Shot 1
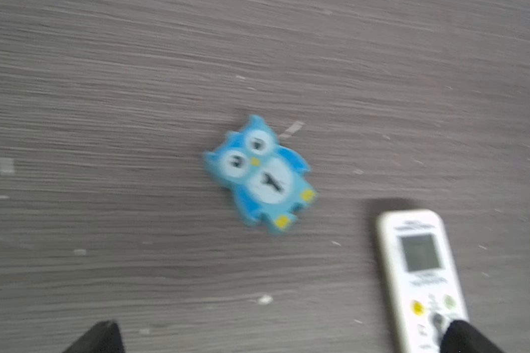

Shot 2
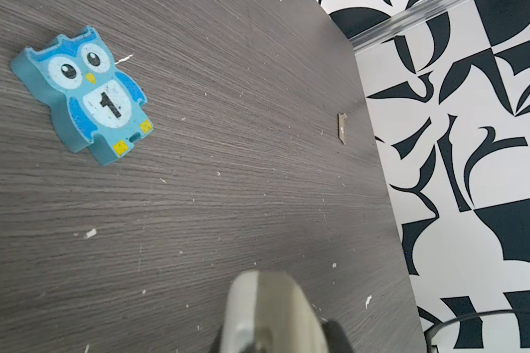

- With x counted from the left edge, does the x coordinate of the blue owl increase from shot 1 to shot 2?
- no
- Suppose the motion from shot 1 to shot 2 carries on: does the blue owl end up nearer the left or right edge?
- left
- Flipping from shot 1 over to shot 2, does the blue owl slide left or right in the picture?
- left
